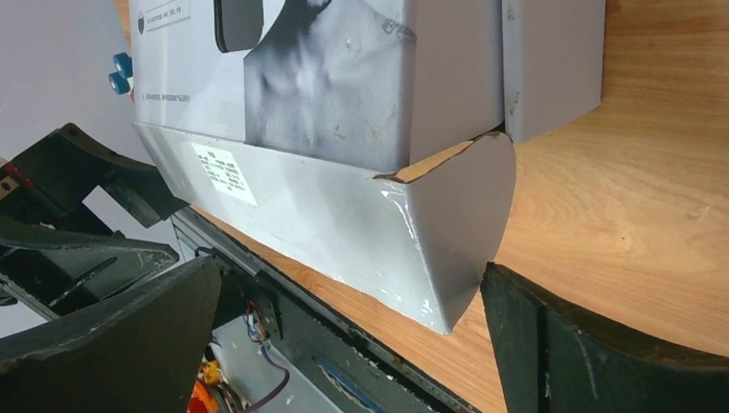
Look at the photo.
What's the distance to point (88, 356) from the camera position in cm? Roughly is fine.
8 centimetres
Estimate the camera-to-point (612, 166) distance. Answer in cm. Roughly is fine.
18 centimetres
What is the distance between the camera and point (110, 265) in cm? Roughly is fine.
28 centimetres
